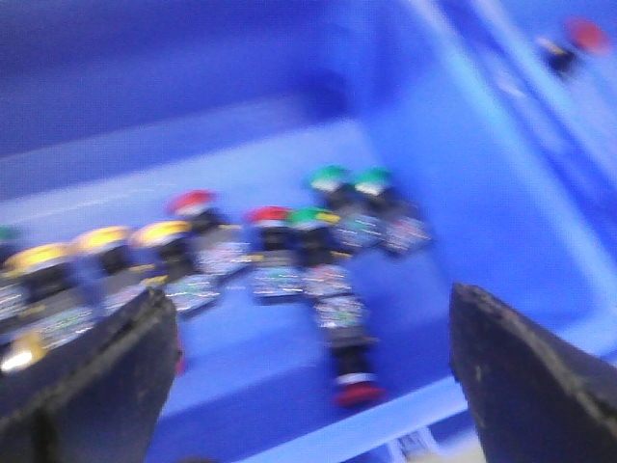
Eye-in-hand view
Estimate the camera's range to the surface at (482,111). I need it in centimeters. 30.0cm.
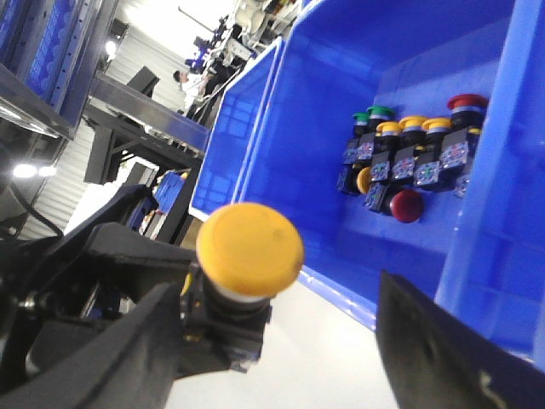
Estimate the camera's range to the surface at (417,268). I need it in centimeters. 46.1cm.
